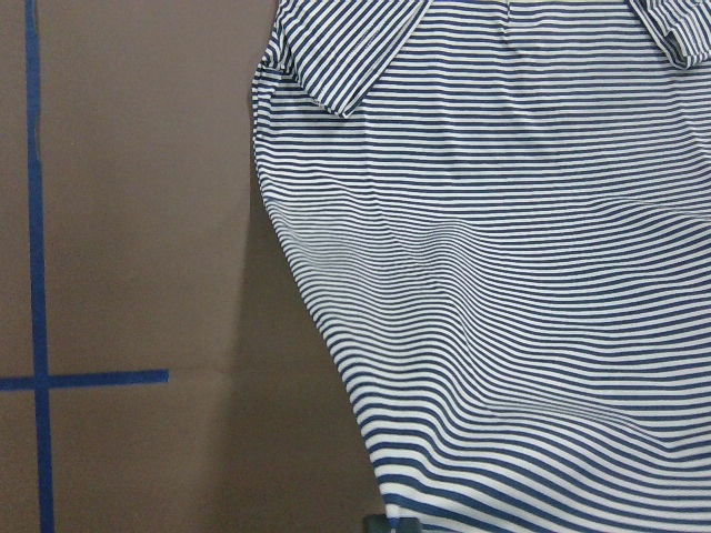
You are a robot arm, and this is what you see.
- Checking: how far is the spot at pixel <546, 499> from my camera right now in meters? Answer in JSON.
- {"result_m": 0.208}
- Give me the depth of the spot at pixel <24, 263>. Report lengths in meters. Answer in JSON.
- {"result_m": 0.382}
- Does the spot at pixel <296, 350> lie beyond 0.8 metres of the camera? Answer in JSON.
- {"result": false}
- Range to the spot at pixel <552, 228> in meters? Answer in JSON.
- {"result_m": 0.424}
